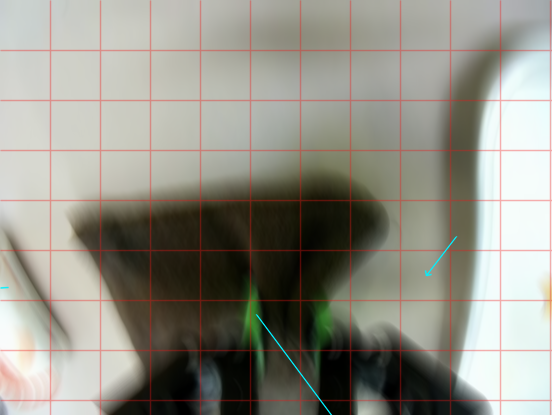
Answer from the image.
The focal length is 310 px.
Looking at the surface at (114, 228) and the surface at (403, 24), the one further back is the surface at (114, 228).
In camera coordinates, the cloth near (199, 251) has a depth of 141 mm.
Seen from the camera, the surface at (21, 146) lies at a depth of 142 mm.
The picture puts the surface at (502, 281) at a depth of 143 mm.
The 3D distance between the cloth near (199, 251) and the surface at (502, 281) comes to 166 mm.
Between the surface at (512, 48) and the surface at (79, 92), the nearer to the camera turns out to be the surface at (512, 48).
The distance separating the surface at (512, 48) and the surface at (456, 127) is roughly 52 mm.
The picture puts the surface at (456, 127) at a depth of 118 mm.
